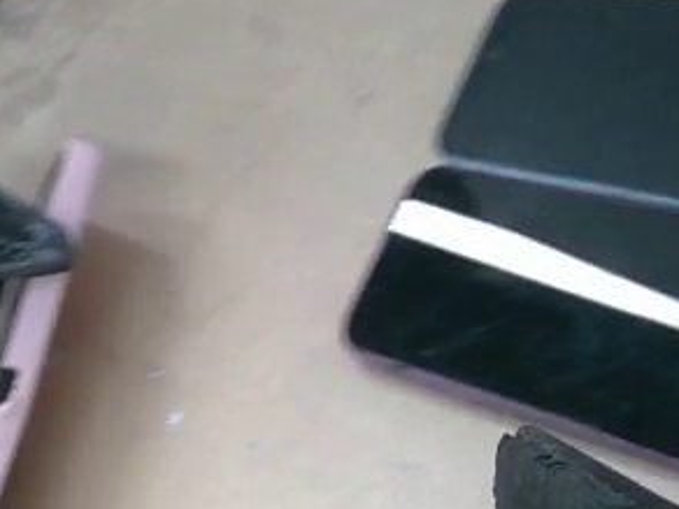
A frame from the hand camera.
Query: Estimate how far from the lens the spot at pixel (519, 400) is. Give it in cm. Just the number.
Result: 29.2
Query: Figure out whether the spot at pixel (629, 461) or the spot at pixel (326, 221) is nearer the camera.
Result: spot at pixel (629, 461)
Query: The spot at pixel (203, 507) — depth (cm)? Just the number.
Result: 32.8
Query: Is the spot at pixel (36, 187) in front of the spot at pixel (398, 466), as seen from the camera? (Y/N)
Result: N
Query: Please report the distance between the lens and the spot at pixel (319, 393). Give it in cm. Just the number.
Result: 33.0
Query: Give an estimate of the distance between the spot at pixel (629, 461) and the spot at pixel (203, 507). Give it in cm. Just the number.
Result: 13.5
